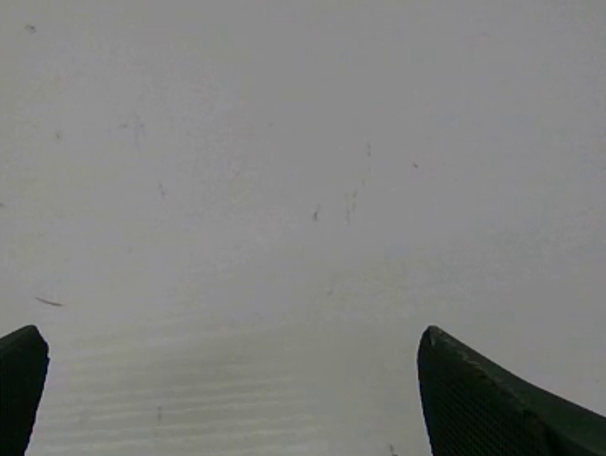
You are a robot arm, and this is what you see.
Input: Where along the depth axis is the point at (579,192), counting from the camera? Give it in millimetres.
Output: roughly 271 millimetres
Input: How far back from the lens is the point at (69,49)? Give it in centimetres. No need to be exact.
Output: roughly 33 centimetres
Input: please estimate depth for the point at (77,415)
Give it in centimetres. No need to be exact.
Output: roughly 22 centimetres
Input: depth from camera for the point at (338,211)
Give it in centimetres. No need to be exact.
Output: roughly 27 centimetres
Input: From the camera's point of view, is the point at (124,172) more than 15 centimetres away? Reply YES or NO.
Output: YES
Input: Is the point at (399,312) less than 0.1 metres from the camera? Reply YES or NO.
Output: NO
